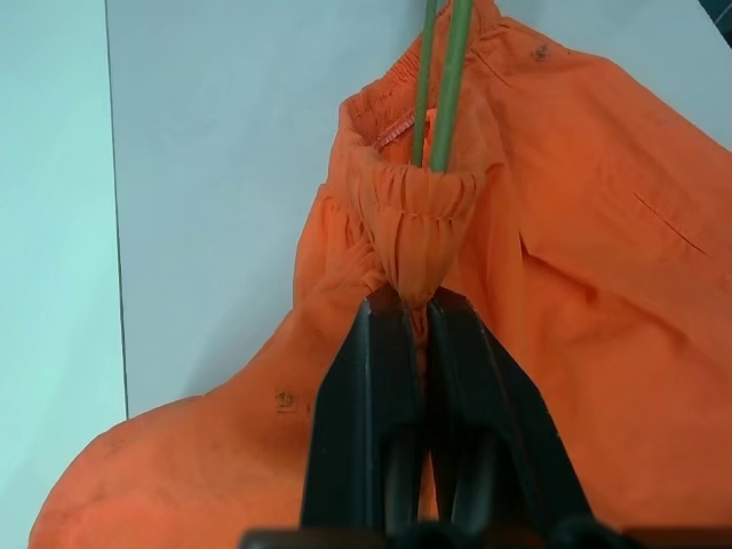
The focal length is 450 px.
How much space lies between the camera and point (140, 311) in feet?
0.921

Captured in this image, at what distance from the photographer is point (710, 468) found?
16.7cm

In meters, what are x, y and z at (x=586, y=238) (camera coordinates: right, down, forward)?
(0.095, -0.016, 0.192)

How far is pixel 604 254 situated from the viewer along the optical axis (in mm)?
190

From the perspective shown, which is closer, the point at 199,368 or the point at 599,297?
the point at 599,297

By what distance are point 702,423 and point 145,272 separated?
0.302 m

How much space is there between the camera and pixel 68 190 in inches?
12.96

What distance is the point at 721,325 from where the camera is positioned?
17.5cm

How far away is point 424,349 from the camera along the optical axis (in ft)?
0.250

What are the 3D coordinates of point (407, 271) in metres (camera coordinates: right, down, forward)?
(0.007, -0.001, 0.076)

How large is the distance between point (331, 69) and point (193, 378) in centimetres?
21.2

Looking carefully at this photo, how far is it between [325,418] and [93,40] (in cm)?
43.7

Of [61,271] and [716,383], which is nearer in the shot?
[716,383]

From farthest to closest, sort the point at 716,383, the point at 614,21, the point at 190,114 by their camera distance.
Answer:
the point at 190,114 → the point at 614,21 → the point at 716,383

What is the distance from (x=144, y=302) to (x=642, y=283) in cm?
27.3

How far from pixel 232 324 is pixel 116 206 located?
136mm

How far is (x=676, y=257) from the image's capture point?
0.188 metres

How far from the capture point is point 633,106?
0.653ft

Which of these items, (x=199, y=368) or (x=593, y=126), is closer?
(x=593, y=126)

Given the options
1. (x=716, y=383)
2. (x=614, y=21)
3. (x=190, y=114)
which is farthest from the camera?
(x=190, y=114)

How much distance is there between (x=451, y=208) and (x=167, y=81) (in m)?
0.333

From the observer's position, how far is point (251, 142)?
0.963ft

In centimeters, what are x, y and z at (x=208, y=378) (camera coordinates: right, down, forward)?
(-9.0, 5.8, 25.5)
